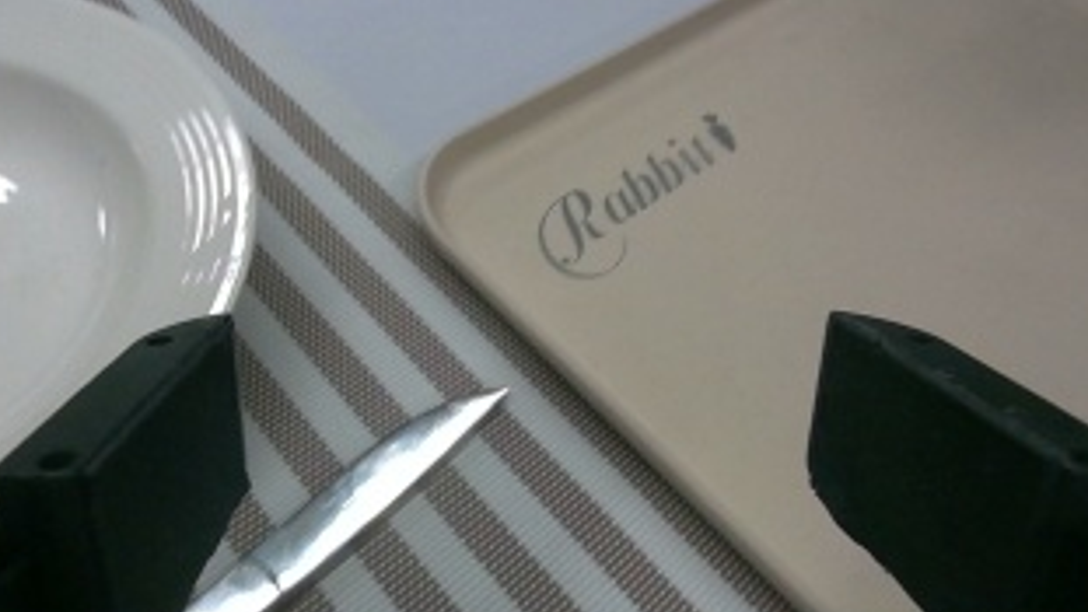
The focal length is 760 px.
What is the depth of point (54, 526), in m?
0.063
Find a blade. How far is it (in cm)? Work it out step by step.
Position in the image: (341, 494)
Opposite edges: (308, 506), (344, 548)
Apparent span = sqrt((344 - 308)^2 + (548 - 506)^2) = 55 px
Real span: about 1.4 cm
Distance = focal length * real span / apparent span = 760 * 1.4 / 55 = 19.3 cm
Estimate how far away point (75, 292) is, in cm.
21.4
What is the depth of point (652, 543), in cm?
19.5
